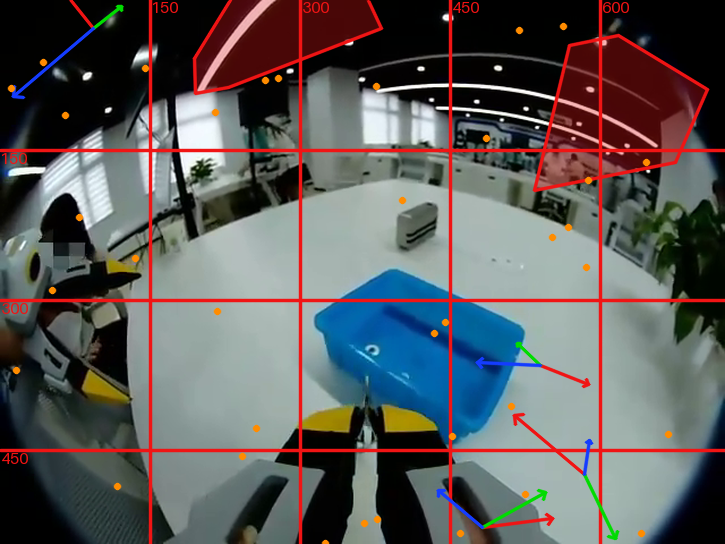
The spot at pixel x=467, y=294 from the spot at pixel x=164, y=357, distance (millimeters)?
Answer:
431 millimeters
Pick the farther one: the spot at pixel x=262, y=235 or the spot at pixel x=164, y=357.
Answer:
the spot at pixel x=262, y=235
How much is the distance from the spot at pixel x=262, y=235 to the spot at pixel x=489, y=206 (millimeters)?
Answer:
732 millimeters
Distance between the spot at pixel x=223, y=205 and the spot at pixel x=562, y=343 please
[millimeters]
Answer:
3136 millimeters
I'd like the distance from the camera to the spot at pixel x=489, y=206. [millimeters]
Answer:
728 millimeters
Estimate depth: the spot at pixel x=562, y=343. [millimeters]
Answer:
232 millimeters
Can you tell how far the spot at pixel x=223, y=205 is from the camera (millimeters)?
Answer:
2413 millimeters
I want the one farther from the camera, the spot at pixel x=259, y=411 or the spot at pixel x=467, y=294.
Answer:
the spot at pixel x=467, y=294
